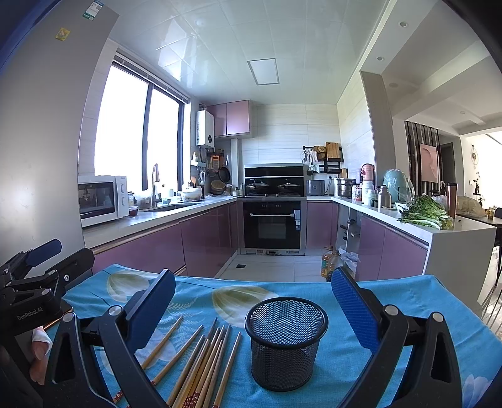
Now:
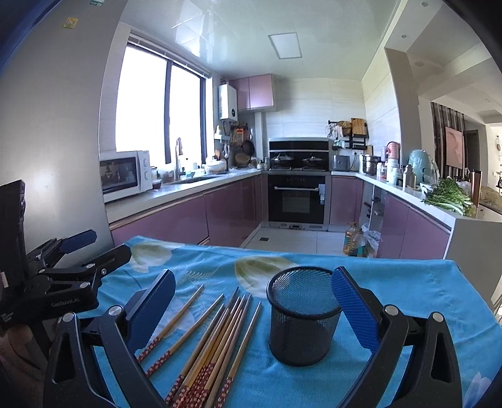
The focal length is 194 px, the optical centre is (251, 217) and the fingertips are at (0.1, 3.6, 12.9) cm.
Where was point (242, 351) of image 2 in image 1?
[225, 380]
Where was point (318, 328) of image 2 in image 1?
[299, 355]
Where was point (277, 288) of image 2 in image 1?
[255, 320]
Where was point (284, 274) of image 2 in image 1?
[262, 306]
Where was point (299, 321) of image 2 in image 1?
[279, 351]
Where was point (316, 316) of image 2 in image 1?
[295, 345]
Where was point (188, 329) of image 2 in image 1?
[170, 360]
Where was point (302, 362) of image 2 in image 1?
[286, 388]
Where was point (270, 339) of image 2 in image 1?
[252, 367]
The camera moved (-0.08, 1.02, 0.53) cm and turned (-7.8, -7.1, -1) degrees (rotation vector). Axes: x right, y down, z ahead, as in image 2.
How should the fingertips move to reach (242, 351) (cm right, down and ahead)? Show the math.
Same point in image 1: (225, 380)
Lens distortion: too large to triangulate
Depth by eye ≈ 20.1 cm
Right of the camera ≈ -1.2 cm
Down from the camera ≈ 16.9 cm
Offset = (right, down, depth) − fingertips = (-1.2, 16.9, 20.1) − (0.1, 3.6, 12.9) = (-1.3, 13.3, 7.2) cm
Between the fingers? no
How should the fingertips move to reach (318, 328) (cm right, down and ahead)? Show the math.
Same point in image 1: (299, 355)
Lens distortion: too large to triangulate
Depth by eye ≈ 15.3 cm
Right of the camera ≈ 6.3 cm
Down from the camera ≈ 10.5 cm
Offset = (right, down, depth) − fingertips = (6.3, 10.5, 15.3) − (0.1, 3.6, 12.9) = (6.2, 6.9, 2.4) cm
Between the fingers? no
